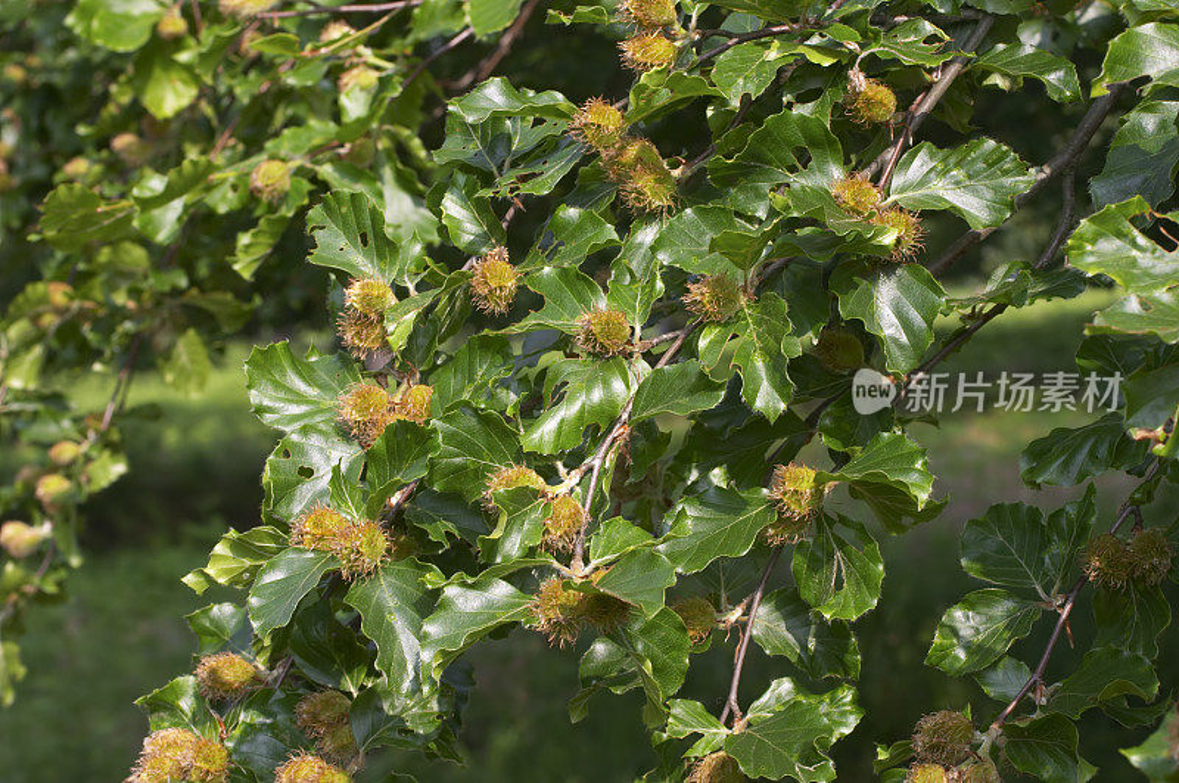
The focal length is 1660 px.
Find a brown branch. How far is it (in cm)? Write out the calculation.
Position in the image: (1067, 612)
Opposite edges: (999, 727), (1156, 459)
Size in pixels = √((1156 - 999)² + (727 - 459)²) = 311 px
Real size ≈ 15.6 cm
Distance from the camera = focal length · real size / size in pixels = 1660 · 15.6 / 311 = 83.3 cm
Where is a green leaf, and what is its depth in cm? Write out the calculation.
Position in the image: (961, 180)
Opposite edges: (893, 179), (1032, 182)
Size in pixels = √((1032 - 893)² + (182 - 179)²) = 139 px
Real size ≈ 6.6 cm
Distance from the camera = focal length · real size / size in pixels = 1660 · 6.6 / 139 = 78.8 cm
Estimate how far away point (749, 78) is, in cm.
76.8
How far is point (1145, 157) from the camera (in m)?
0.796
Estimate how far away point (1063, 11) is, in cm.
97.6
